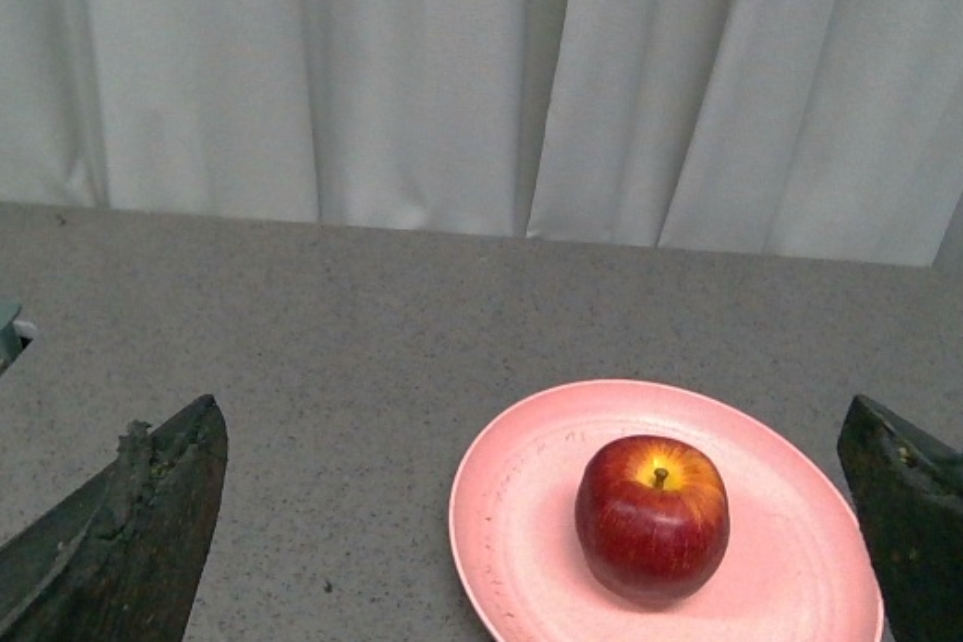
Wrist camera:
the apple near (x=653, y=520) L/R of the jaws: right
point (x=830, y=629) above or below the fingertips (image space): below
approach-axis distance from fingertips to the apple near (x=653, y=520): 16.8 centimeters
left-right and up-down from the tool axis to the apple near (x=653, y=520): right 8.3 centimeters; down 20.5 centimeters
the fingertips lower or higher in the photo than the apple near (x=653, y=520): higher
